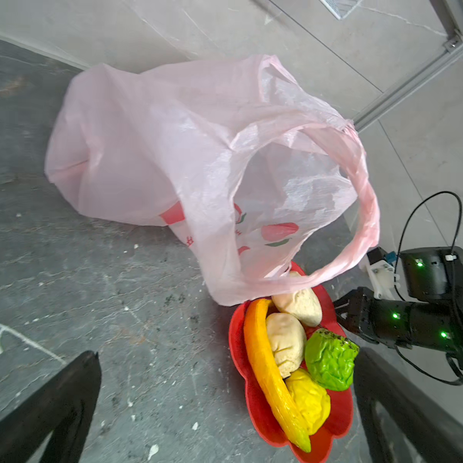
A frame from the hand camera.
Q1. Left or right of the claw is the green ball? Tell me briefly.
A1. I'd say right.

Q2. the move, not forward, that aims the claw at the bag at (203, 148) (inches)? Reply in plain English.
A2. 0.6 inches to the left and 1.8 inches up, then it's aligned.

